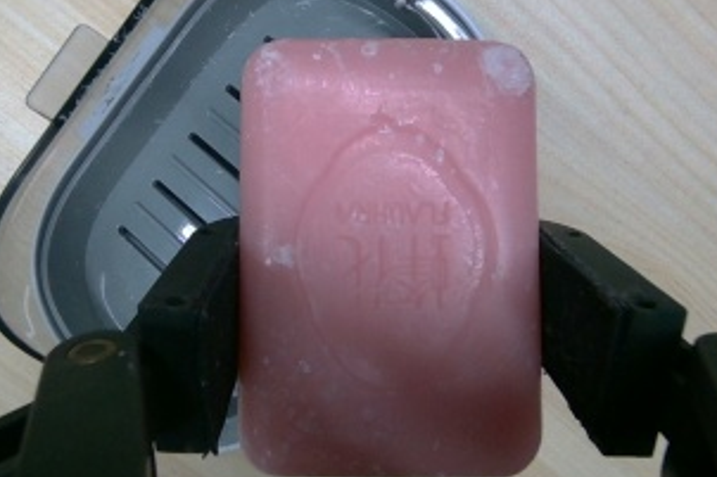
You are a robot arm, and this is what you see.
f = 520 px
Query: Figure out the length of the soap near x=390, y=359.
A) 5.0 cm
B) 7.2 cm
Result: B)
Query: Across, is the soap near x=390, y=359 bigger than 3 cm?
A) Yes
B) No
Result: A)
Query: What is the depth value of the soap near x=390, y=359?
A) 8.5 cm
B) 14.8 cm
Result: A)
